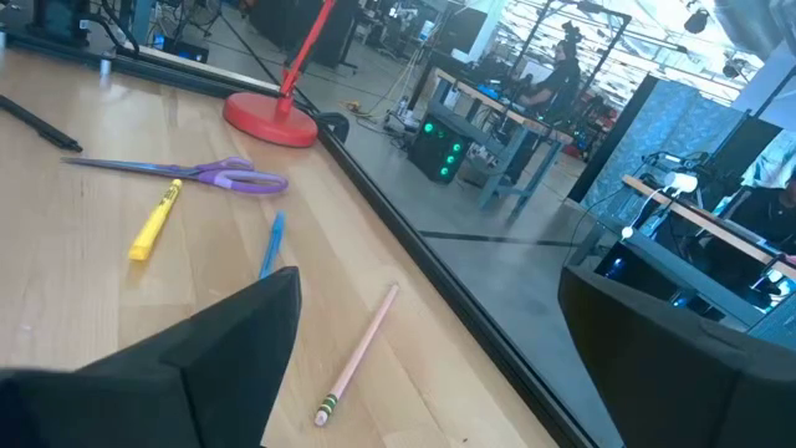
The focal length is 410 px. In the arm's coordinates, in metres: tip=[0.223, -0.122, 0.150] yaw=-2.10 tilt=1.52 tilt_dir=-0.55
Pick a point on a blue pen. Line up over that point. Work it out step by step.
Blue pen: pixel (277, 229)
Where the gripper would land: below the image
Offset right in the image ≈ -0.079 m
Offset up in the image ≈ 0.278 m
Image right, in the arm's axes = (cos(yaw), sin(yaw)) = (cos(-2.10), sin(-2.10)) = (-0.505, -0.863)
Image up, in the arm's axes = (-sin(yaw), cos(yaw)) = (0.863, -0.505)
Move = offset right · image right + offset up · image up = -0.079 · (-0.505, -0.863) + 0.278 · (0.863, -0.505) = (0.280, -0.072) m
Target = tip + move = (0.223, -0.122) + (0.280, -0.072) = (0.503, -0.194) m
Distance to move = √(0.280² + (-0.072)²) = 0.289 m
Lined up before moving (within 0.02 m)? 0.289 ≥ 0.02, so no
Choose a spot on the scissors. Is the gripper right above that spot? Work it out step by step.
Scissors: pixel (230, 173)
Where the gripper would land: below the image
Offset right in the image ≈ -0.157 m
Offset up in the image ≈ 0.347 m
Image right, in the arm's axes = (cos(yaw), sin(yaw)) = (cos(-2.10), sin(-2.10)) = (-0.505, -0.863)
Image up, in the arm's axes = (-sin(yaw), cos(yaw)) = (0.863, -0.505)
Move = offset right · image right + offset up · image up = -0.157 · (-0.505, -0.863) + 0.347 · (0.863, -0.505) = (0.379, -0.040) m
Target = tip + move = (0.223, -0.122) + (0.379, -0.040) = (0.602, -0.162) m
Distance to move = √(0.379² + (-0.040)²) = 0.381 m
Lined up (within 0.02 m)? 0.381 ≥ 0.02, so no
